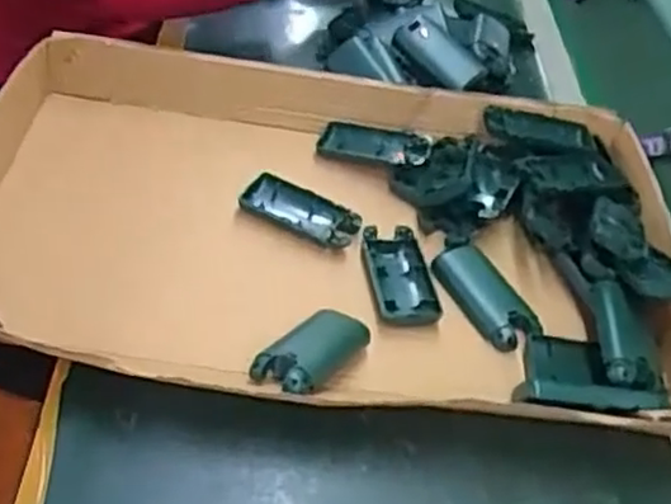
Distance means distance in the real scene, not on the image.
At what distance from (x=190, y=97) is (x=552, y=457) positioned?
418 mm

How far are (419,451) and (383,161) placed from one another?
0.887 ft

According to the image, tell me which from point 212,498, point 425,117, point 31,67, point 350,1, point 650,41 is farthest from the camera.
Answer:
point 650,41

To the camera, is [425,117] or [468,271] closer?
[468,271]

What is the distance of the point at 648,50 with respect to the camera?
40.19 inches

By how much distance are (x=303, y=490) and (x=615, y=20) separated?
30.83 inches

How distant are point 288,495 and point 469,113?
37.6cm

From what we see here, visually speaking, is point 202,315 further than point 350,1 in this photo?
No

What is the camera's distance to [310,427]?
0.516 metres

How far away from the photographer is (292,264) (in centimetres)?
62.4

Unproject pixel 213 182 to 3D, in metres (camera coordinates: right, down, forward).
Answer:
(-0.096, -0.055, 0.642)

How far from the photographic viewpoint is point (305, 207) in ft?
2.127

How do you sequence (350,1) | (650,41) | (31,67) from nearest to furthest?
(31,67)
(350,1)
(650,41)

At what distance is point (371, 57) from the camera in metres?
0.767

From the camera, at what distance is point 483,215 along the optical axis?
65.5 cm

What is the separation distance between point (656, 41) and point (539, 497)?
70.0cm

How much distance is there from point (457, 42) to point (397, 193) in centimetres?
19.1

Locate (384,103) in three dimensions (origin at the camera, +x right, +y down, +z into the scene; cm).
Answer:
(4.3, -13.0, 71.7)

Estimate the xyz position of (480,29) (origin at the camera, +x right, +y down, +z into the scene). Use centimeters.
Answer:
(13.9, -21.5, 79.7)

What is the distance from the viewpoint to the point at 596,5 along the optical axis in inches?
40.40

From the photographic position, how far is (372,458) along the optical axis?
0.507 m

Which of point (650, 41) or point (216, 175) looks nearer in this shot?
point (216, 175)

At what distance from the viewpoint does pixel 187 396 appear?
515mm
